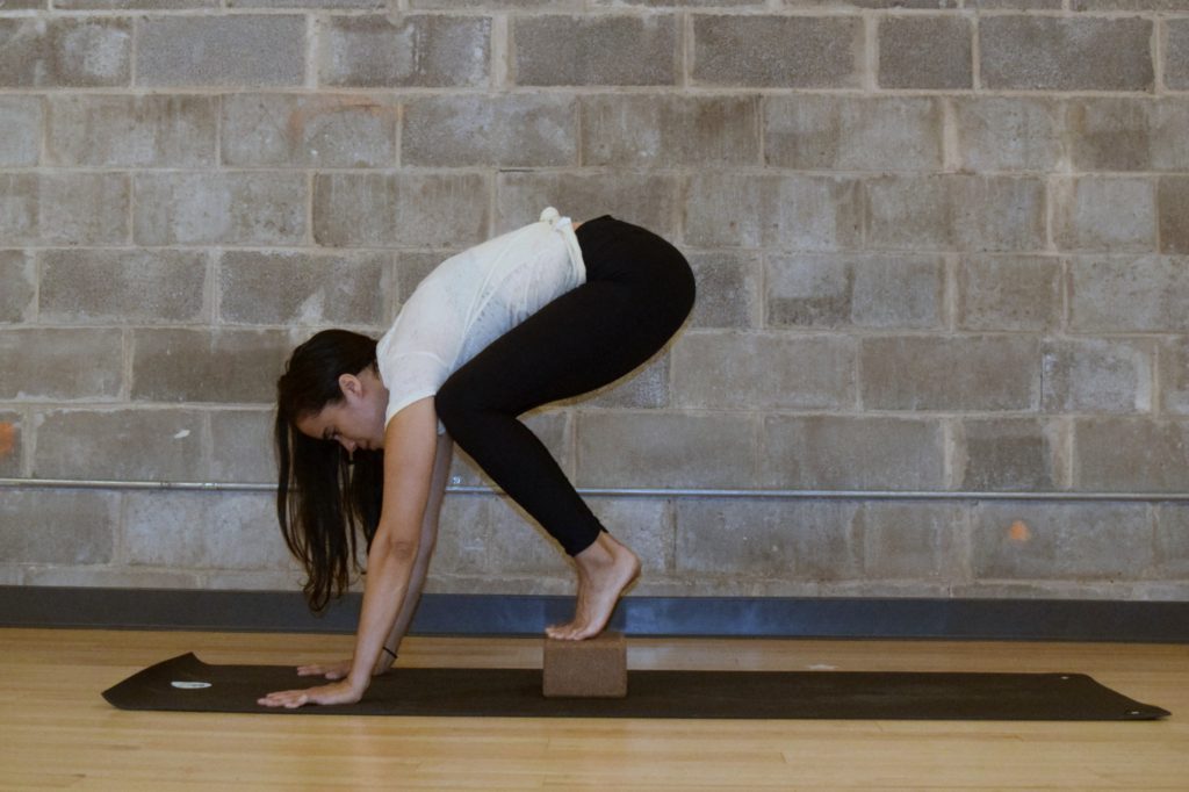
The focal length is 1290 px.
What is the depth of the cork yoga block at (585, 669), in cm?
271.1
